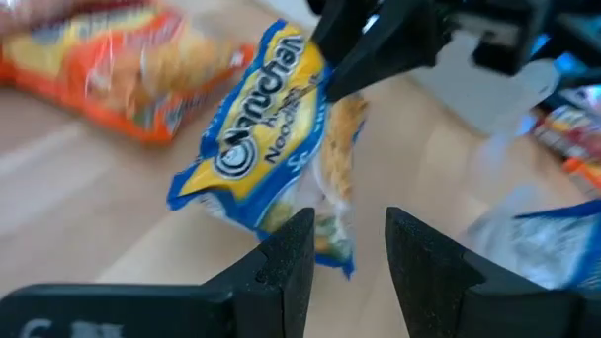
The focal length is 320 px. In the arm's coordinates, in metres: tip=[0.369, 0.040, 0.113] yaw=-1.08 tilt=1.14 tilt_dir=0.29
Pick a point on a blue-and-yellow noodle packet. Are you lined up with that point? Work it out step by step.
Blue-and-yellow noodle packet: at (271, 166)
Going straight down, the gripper lands at: (257, 319)
Gap right in the picture ≈ -0.021 m (measured parallel to the ground, though from here the point appears right of the landing spot)
Gap up in the picture ≈ 0.052 m
Picture right, in the arm's axes = (cos(yaw), sin(yaw)) = (cos(-1.08), sin(-1.08)) = (0.471, -0.882)
Picture up, in the arm's axes = (-sin(yaw), cos(yaw)) = (0.882, 0.471)
Move = gap right × picture right + gap up × picture up = -0.021 × (0.471, -0.882) + 0.052 × (0.882, 0.471) = (0.036, 0.043) m
Goal = tip + move = (0.369, 0.040) + (0.036, 0.043) = (0.405, 0.083) m
Length of the move = √(0.036² + 0.043²) = 0.056 m
Lined up (within 0.02 m)? 0.056 ≥ 0.02, so no
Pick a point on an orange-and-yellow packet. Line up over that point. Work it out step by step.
Orange-and-yellow packet: at (124, 64)
Going straight down, the gripper lands at: (257, 319)
Gap right in the picture ≈ -0.120 m
Gap up in the picture ≈ 0.127 m
Picture right, in the arm's axes = (cos(yaw), sin(yaw)) = (cos(-1.08), sin(-1.08)) = (0.471, -0.882)
Picture up, in the arm's axes = (-sin(yaw), cos(yaw)) = (0.882, 0.471)
Move = gap right × picture right + gap up × picture up = -0.120 × (0.471, -0.882) + 0.127 × (0.882, 0.471) = (0.055, 0.166) m
Goal = tip + move = (0.369, 0.040) + (0.055, 0.166) = (0.424, 0.206) m
Length of the move = √(0.055² + 0.166²) = 0.175 m
Lined up already (within 0.02 m)? 0.175 ≥ 0.02, so no
